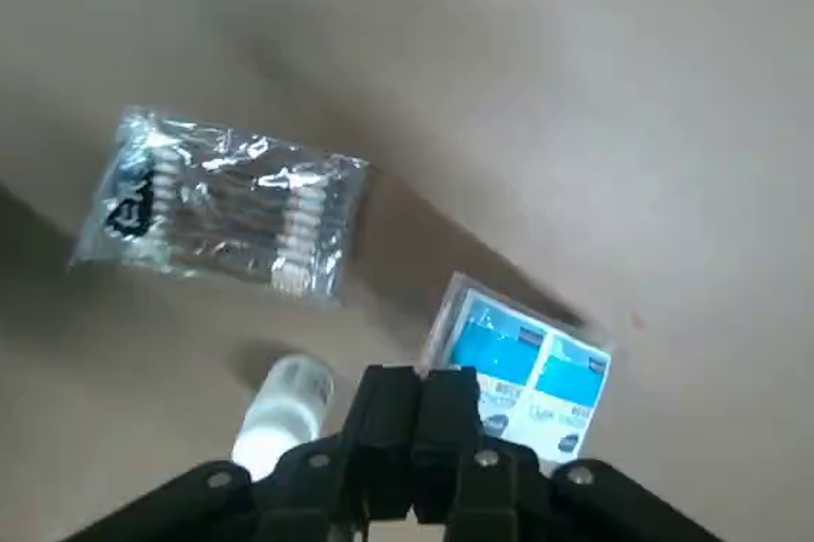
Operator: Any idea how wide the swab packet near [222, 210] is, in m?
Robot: 0.069 m
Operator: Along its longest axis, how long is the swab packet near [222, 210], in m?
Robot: 0.115 m
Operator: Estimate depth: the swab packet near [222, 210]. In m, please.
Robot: 0.249 m
